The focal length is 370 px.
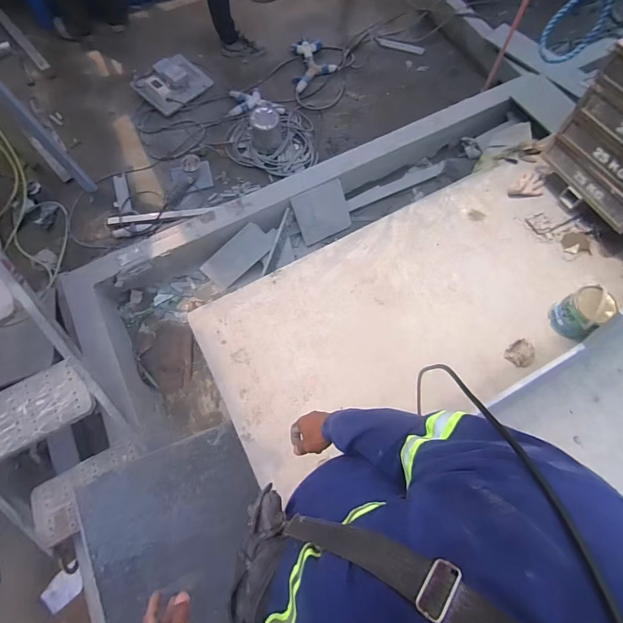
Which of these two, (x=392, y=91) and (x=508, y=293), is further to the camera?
(x=392, y=91)

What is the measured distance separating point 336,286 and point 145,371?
92.0 centimetres

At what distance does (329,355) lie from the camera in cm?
154.1

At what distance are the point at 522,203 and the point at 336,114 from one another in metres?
1.188

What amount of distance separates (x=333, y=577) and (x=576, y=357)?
5.032 feet

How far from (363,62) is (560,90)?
1170 mm

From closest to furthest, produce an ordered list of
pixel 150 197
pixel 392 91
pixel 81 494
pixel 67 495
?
pixel 81 494 < pixel 67 495 < pixel 150 197 < pixel 392 91

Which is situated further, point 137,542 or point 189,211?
point 189,211

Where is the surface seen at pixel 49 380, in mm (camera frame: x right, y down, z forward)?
(-846, 213, 1247)

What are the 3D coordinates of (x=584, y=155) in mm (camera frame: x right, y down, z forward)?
(1160, -668, 1456)

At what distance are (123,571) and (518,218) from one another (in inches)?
79.46

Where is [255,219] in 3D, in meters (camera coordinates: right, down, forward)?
(-0.264, -0.453, 1.738)

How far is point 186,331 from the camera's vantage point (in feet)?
5.625

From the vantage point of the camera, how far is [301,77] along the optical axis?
218.9cm

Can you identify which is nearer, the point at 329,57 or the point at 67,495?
the point at 67,495

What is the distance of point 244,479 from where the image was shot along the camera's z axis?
150.4cm

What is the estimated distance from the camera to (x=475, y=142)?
197.3 cm

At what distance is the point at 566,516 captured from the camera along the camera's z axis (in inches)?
7.78

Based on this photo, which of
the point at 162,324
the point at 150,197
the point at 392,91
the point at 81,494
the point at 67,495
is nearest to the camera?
the point at 81,494

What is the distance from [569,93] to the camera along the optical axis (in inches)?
70.65

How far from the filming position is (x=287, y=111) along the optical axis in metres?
2.072

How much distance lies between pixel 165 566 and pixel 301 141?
1977mm

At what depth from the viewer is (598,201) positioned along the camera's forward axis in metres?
1.506
